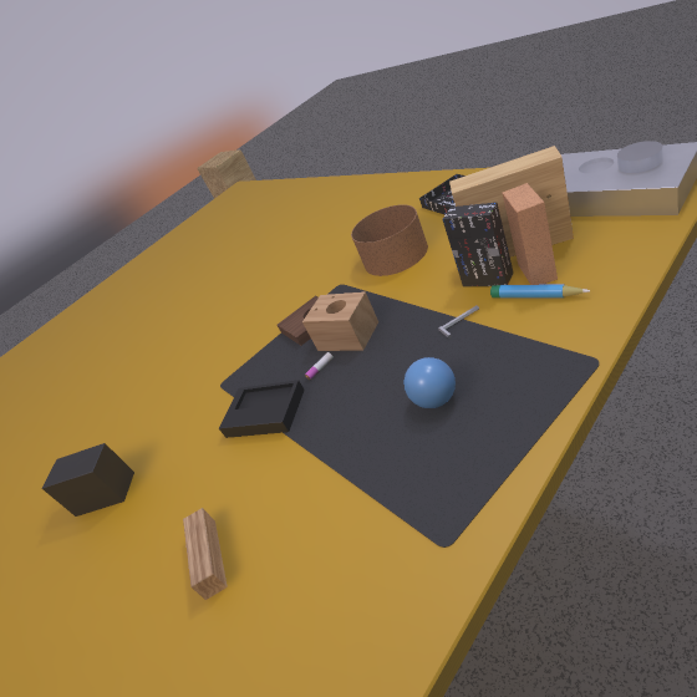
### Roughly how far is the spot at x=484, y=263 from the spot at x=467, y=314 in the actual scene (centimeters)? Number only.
7.1

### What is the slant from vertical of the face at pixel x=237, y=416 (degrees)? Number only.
88

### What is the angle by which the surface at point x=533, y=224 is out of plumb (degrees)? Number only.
0

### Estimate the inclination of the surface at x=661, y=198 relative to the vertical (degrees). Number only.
0

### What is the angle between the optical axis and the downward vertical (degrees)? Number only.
55

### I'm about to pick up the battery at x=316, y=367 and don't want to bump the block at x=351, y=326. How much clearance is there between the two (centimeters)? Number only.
1.3

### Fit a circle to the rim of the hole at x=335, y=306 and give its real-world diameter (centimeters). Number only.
2.9

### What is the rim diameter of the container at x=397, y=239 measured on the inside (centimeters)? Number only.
10.4

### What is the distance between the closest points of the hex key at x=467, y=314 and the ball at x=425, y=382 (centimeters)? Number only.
7.6

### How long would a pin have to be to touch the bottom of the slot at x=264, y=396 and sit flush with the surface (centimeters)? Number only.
0.6

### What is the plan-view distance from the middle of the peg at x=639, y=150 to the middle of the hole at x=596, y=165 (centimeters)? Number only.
5.7

